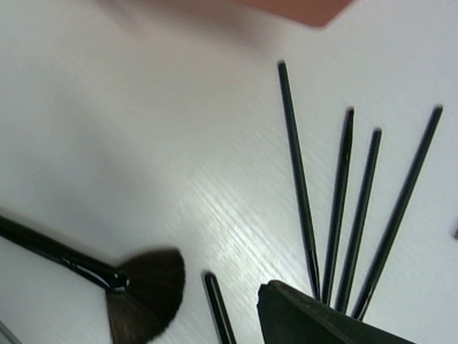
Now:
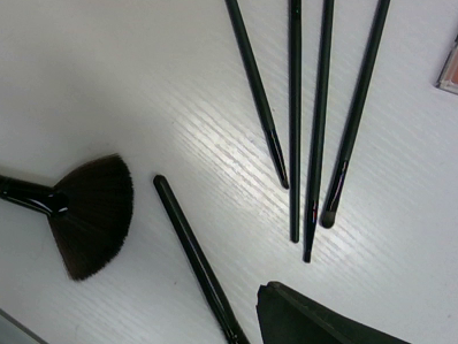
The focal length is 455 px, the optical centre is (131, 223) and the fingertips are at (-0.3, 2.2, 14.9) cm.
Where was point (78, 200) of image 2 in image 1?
[136, 282]
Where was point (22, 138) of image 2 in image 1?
[96, 220]
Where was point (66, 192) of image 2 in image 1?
[126, 273]
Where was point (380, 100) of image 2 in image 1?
[407, 241]
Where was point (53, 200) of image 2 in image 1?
[115, 279]
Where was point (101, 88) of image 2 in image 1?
[172, 189]
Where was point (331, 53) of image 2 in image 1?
[371, 195]
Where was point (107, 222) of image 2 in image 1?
[158, 306]
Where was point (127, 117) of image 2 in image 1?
[190, 218]
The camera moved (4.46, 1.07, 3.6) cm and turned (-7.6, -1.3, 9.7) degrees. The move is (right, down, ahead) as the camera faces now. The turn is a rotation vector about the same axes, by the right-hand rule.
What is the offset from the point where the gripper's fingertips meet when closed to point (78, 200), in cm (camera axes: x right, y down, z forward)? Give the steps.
In image 1: (136, 282)
Lens distortion: small
Corrected for the turn = (136, 282) rotated by (7.6, 1.3, -9.7) degrees = (151, 219)
Disparity in x = 151 − 78 = 73 px
Pixels from centre = 151 − 131 = 20 px
Depth = (focal length × move right − pixels from centre × move ahead) ÷ disparity = (455 × 4.46 − 20 × 3.6) ÷ 73 = (2029.3 − 72) ÷ 73 = 1957.3 ÷ 73 = 26.8 cm
Right of the camera = (x − centre x) × depth ÷ focal length = (78 − 131) × 26.8 ÷ 455 = -3.1 cm
Down from the camera = (y − centre y) × depth ÷ focal length = (200 − 223) × 26.8 ÷ 455 = -1.4 cm
Offset = (right, down, depth) − fingertips = (-3.1, -1.4, 26.8) − (-0.3, 2.2, 14.9) = (-2.8, -3.6, 11.9) cm
If I closed now, would that point be between the fingertips? no
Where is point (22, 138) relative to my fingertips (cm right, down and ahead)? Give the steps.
In image 1: (96, 220)
Lens distortion: small
Corrected for the turn = (96, 220) rotated by (7.6, 1.3, -9.7) degrees = (101, 165)
Disparity in x = 101 − 22 = 79 px
Pixels from centre = 101 − 131 = -30 px
Depth = (focal length × move right − pixels from centre × move ahead) ÷ disparity = (455 × 4.46 − (-30) × 3.6) ÷ 79 = (2029.3 − (-108)) ÷ 79 = 2137.3 ÷ 79 = 27.1 cm
Right of the camera = (x − centre x) × depth ÷ focal length = (22 − 131) × 27.1 ÷ 455 = -6.5 cm
Down from the camera = (y − centre y) × depth ÷ focal length = (138 − 223) × 27.1 ÷ 455 = -5.1 cm
Offset = (right, down, depth) − fingertips = (-6.5, -5.1, 27.1) − (-0.3, 2.2, 14.9) = (-6.2, -7.3, 12.2) cm
If I closed now, would that point be between the fingertips? no
